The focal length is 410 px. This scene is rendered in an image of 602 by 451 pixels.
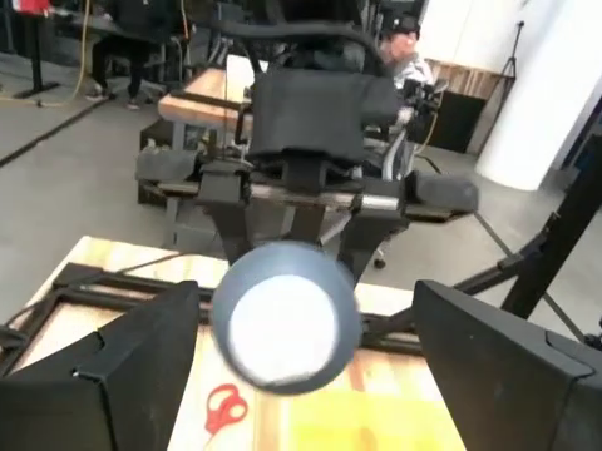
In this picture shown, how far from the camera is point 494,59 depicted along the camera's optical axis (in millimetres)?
4638

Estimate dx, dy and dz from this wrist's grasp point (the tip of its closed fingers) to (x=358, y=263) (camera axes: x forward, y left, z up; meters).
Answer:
(0.117, -0.028, -0.001)

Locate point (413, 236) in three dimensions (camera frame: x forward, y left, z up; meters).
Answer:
(3.071, -0.826, -0.080)

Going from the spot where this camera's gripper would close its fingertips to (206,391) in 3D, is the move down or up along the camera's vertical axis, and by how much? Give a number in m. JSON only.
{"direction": "down", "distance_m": 0.209}

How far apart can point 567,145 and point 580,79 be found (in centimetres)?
106.6

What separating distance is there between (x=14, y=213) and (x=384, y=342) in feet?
7.643

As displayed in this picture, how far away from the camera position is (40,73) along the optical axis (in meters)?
3.994

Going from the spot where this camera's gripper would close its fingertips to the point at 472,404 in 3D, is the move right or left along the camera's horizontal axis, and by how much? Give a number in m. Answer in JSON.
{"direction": "right", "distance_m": 0.031}

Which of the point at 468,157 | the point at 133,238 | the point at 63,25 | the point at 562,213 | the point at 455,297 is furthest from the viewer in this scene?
the point at 468,157

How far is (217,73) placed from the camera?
210.5 cm

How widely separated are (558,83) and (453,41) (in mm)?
1225

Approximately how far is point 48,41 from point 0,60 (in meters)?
0.728

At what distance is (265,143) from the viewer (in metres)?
0.173

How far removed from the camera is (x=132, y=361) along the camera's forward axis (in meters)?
0.064

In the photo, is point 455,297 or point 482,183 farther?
point 482,183

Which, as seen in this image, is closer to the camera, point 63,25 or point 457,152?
point 63,25

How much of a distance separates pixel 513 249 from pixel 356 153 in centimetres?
343.4

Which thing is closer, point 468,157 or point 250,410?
point 250,410

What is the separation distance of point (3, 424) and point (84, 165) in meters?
3.253

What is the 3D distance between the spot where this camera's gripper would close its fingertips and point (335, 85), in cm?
9.5

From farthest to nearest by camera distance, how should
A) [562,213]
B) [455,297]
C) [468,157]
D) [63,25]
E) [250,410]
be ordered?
[468,157]
[63,25]
[562,213]
[250,410]
[455,297]

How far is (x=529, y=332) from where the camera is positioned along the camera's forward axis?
7.7 centimetres

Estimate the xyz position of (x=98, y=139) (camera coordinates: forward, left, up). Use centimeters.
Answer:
(330.5, 170.2, 72.1)

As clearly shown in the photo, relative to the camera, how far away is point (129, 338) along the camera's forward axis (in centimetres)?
6.9

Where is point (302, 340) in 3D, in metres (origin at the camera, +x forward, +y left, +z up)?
(0.116, 0.000, -0.033)

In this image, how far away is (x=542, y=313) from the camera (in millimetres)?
2516

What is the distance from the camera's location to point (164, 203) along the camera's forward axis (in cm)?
264.6
